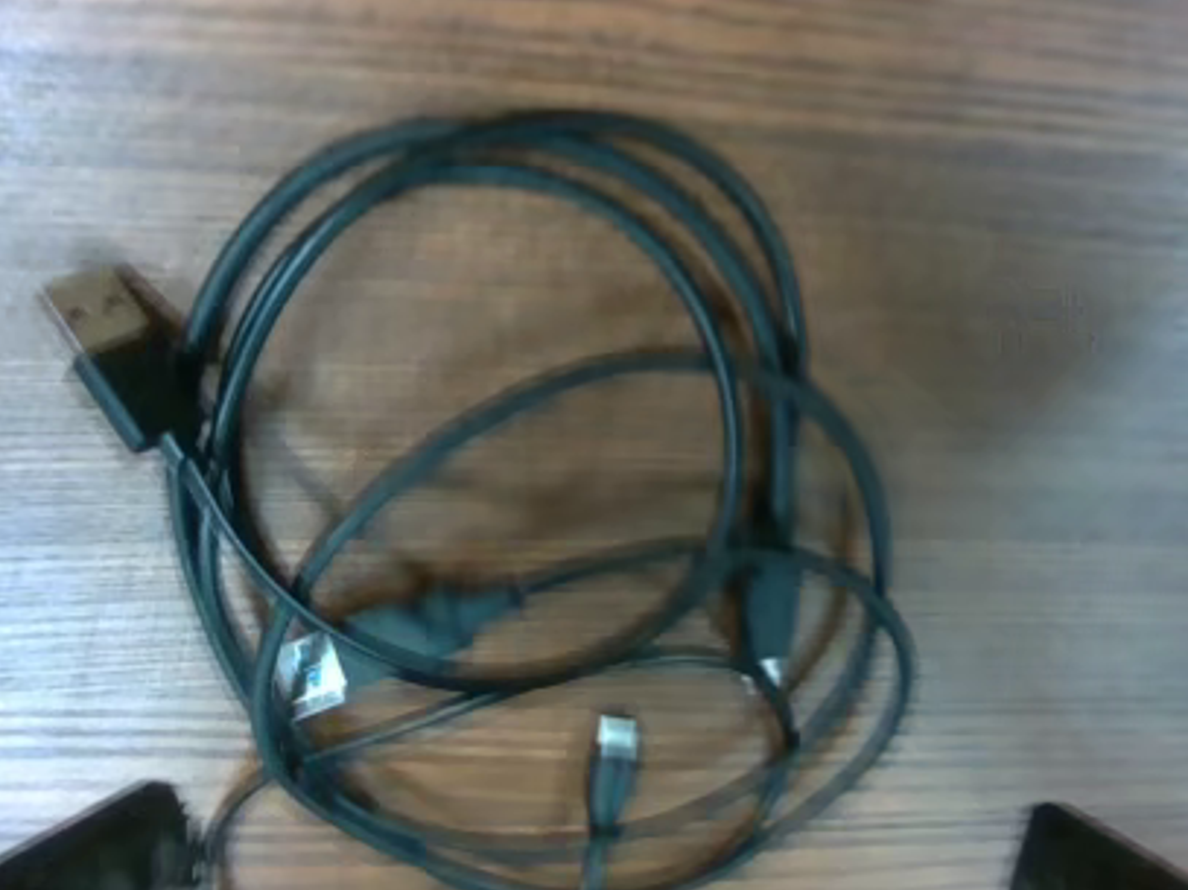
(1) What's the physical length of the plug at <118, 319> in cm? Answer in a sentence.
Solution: Based on the photo, the length of the plug at <118, 319> is estimated at 3.0 cm.
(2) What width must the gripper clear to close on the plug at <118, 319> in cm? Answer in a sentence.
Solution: The width across the plug at <118, 319> works out to 1.6 cm.
